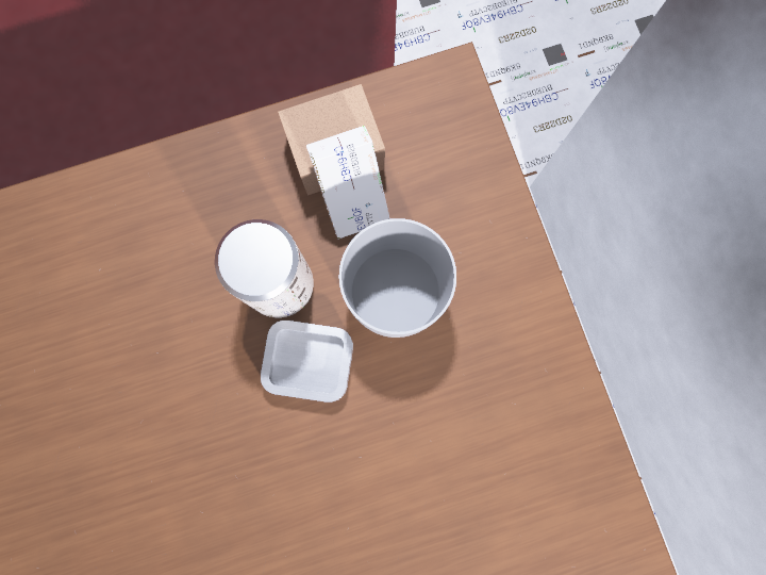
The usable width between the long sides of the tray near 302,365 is 0.05 metres.
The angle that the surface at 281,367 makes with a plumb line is 90°.
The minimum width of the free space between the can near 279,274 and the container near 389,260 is 0.03 metres.
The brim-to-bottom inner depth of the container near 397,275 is 0.09 metres.
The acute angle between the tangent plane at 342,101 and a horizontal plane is 0°.
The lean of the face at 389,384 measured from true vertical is 90°.
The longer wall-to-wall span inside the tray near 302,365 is 0.06 metres.
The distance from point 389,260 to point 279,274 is 0.15 metres.
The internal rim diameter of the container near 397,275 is 0.09 metres.
